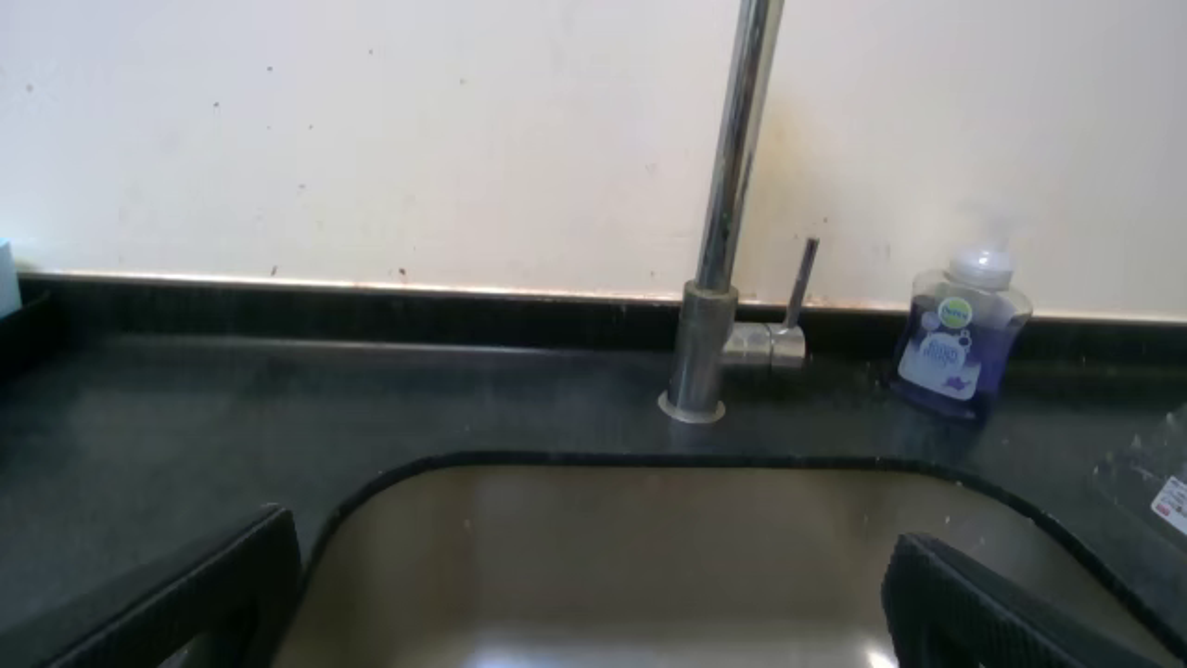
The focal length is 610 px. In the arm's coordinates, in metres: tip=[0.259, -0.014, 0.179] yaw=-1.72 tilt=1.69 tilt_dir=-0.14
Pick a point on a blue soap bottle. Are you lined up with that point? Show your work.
Blue soap bottle: pixel (965, 334)
Where the gripper would land if lowered vertically: below the image
Gap right in the image: about 0.227 m
Gap up in the image: about 0.295 m
Image right, in the arm's axes = (cos(yaw), sin(yaw)) = (cos(-1.72), sin(-1.72)) = (-0.149, -0.989)
Image up, in the arm's axes = (-sin(yaw), cos(yaw)) = (0.989, -0.149)
Move = gap right * image right + gap up * image up = 0.227 * (-0.149, -0.989) + 0.295 * (0.989, -0.149) = (0.258, -0.268) m
Goal = tip + move = (0.259, -0.014) + (0.258, -0.268) = (0.517, -0.282) m
Distance to move = sqrt(0.258^2 + (-0.268)^2) = 0.372 m
Lined up (within 0.02 m)? 0.372 >= 0.02, so no
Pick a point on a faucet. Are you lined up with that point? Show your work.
Faucet: pixel (729, 205)
Where the gripper would land if lowered vertically: below the image
Gap right in the image: about 0.058 m
Gap up in the image: about 0.272 m
Image right, in the arm's axes = (cos(yaw), sin(yaw)) = (cos(-1.72), sin(-1.72)) = (-0.149, -0.989)
Image up, in the arm's axes = (-sin(yaw), cos(yaw)) = (0.989, -0.149)
Move = gap right * image right + gap up * image up = 0.058 * (-0.149, -0.989) + 0.272 * (0.989, -0.149) = (0.260, -0.098) m
Goal = tip + move = (0.259, -0.014) + (0.260, -0.098) = (0.519, -0.112) m
Distance to move = sqrt(0.260^2 + (-0.098)^2) = 0.278 m
Lined up (within 0.02 m)? 0.278 >= 0.02, so no
